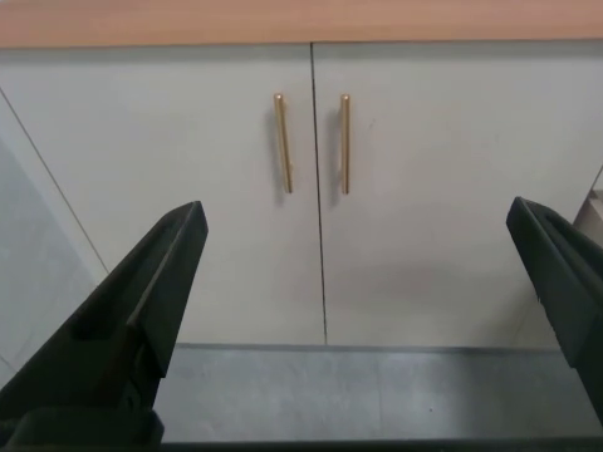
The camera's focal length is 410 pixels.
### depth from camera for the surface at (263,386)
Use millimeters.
936 millimeters.

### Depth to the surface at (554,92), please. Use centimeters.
The surface at (554,92) sits about 47.8 centimeters away.

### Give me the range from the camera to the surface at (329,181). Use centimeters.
Maybe 59.5 centimeters.

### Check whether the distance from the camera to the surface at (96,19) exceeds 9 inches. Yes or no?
Yes

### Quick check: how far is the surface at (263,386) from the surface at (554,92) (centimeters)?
The distance is about 80.1 centimeters.

